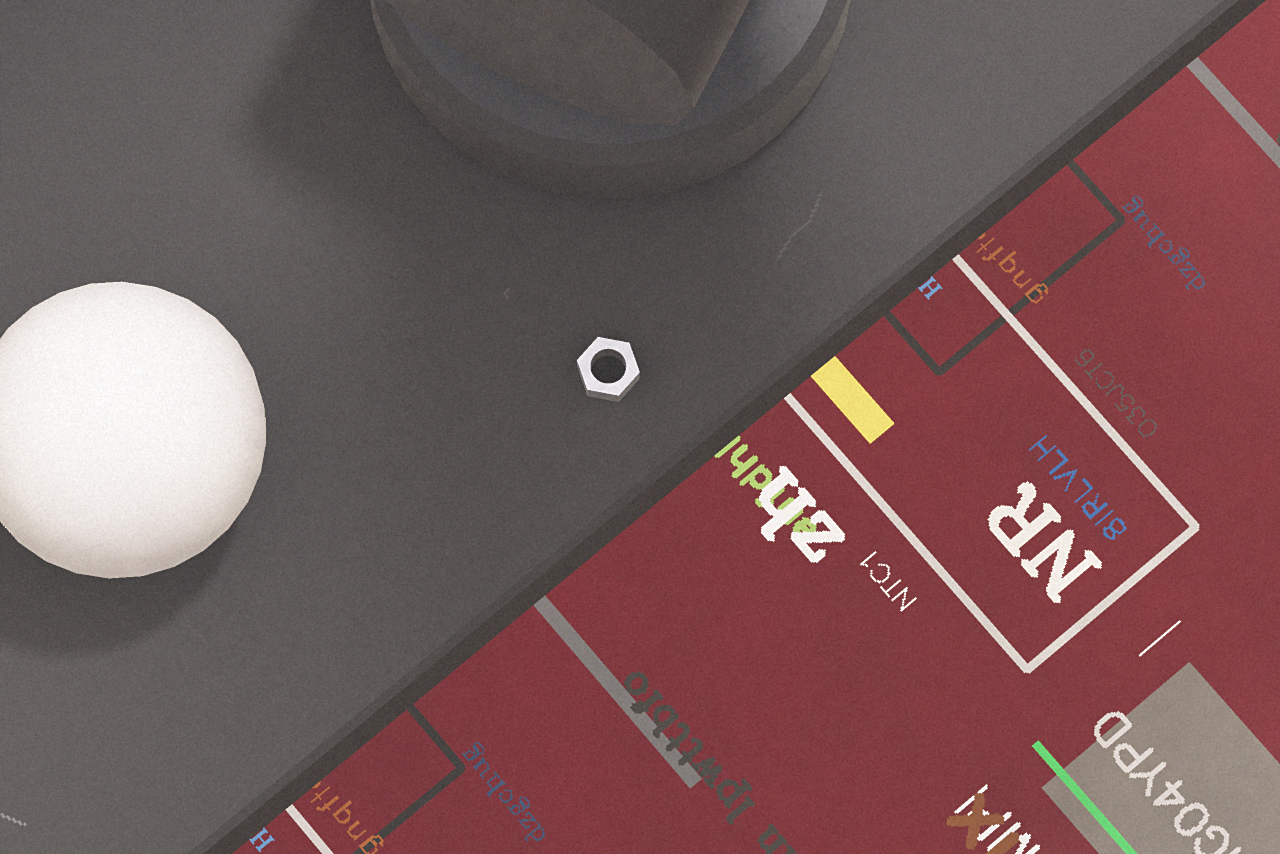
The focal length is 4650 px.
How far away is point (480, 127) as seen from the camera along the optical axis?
1.064 m

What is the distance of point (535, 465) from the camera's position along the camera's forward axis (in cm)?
107.8

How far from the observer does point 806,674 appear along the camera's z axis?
78.41 inches

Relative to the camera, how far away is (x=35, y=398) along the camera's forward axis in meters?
1.016

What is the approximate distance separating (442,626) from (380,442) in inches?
1.81

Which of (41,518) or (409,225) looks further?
(409,225)

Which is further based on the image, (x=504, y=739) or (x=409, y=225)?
(x=504, y=739)

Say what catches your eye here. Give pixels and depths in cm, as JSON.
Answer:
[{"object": "nut", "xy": [603, 350], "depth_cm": 107.9}]

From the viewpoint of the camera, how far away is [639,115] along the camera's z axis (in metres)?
1.029

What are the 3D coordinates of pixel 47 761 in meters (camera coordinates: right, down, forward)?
(-0.135, 0.076, 1.062)

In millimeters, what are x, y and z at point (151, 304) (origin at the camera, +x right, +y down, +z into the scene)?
(-108, -27, 1030)

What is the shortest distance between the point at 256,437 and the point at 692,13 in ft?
0.465

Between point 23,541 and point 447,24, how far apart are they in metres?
0.149

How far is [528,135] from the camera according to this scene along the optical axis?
41.78 inches

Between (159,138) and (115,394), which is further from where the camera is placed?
(159,138)

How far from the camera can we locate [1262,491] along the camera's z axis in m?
2.011

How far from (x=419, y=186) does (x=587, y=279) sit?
0.150 feet

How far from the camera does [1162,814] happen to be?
6.491ft
